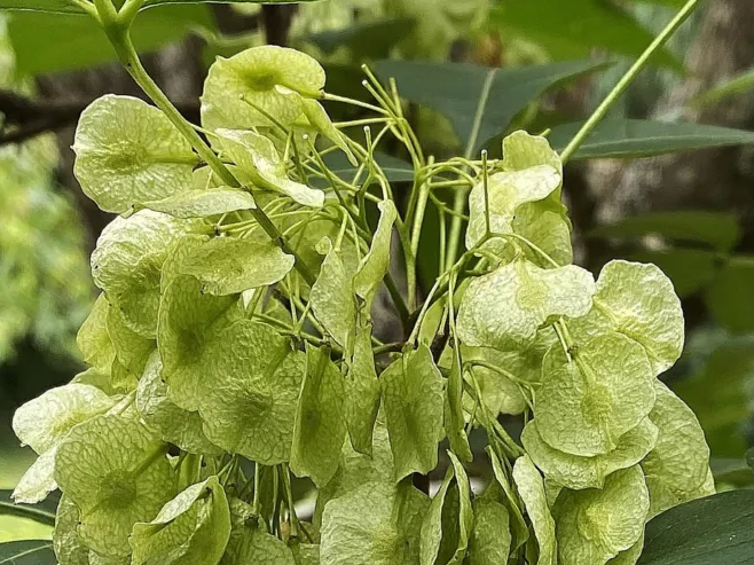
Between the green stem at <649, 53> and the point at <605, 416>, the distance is 9 cm.
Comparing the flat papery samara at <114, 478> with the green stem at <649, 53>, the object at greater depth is the green stem.
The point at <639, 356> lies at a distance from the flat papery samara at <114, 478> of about 9 cm.
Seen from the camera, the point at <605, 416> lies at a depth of 28 cm.
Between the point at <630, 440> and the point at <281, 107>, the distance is 8 cm.
